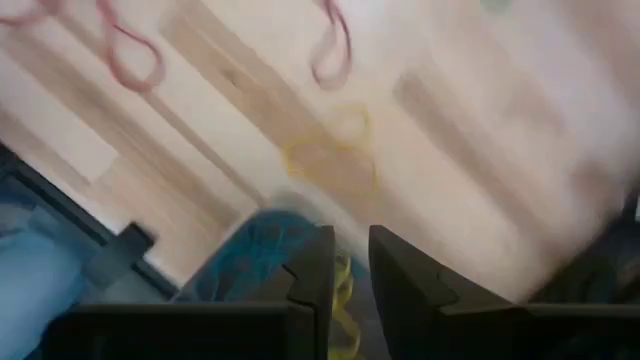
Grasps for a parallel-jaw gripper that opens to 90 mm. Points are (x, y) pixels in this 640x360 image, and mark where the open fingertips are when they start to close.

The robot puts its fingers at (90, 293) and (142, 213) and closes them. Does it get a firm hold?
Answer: Yes

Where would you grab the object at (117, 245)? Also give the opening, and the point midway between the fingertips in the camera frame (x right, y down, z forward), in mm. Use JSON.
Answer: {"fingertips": [[97, 235], [144, 280]], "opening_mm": 52, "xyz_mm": [-163, 61, 262]}

